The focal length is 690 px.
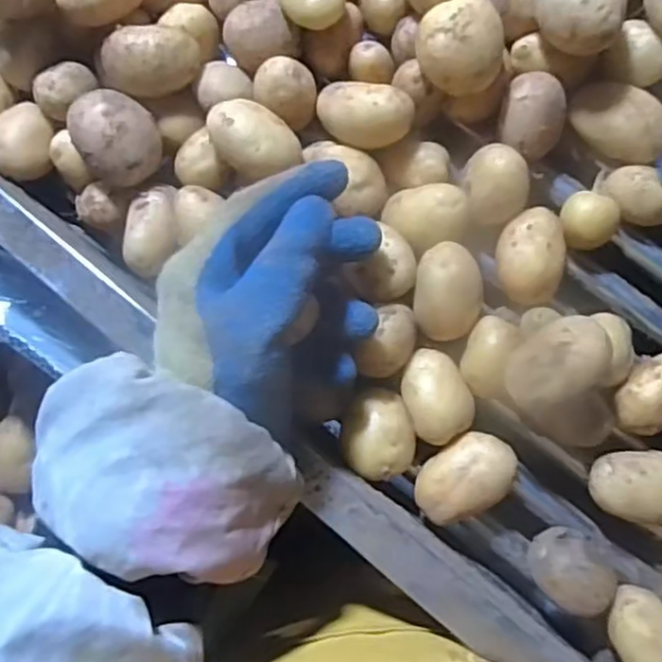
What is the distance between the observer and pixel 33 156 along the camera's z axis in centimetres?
41.7

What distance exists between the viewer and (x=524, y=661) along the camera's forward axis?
0.345 m

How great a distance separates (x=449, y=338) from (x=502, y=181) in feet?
0.301

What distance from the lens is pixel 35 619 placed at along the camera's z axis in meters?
0.264

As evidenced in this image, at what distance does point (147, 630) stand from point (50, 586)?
4.1 centimetres

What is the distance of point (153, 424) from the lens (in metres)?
0.288

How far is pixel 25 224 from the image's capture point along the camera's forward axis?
0.389 m

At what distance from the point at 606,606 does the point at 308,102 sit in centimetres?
32.2

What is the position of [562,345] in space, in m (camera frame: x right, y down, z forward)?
(0.115, 0.007, 0.343)

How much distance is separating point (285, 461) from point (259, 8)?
25.6 cm

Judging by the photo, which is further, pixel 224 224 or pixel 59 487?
pixel 224 224

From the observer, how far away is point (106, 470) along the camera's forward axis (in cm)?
28.5

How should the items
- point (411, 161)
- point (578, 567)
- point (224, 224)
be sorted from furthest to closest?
point (411, 161) > point (578, 567) > point (224, 224)

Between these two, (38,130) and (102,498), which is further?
(38,130)

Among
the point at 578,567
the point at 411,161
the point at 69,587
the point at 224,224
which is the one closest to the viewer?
the point at 69,587

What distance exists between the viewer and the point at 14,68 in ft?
1.359

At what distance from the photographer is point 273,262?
0.307m

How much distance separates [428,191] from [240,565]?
0.725ft

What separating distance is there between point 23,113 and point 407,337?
0.875ft

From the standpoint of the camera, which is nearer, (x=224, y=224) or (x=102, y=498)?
(x=102, y=498)

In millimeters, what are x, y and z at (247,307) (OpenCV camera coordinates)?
(-36, -10, 296)

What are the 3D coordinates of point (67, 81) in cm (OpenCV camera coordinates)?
(-15.5, -14.7, 40.6)

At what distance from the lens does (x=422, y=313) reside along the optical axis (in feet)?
1.243
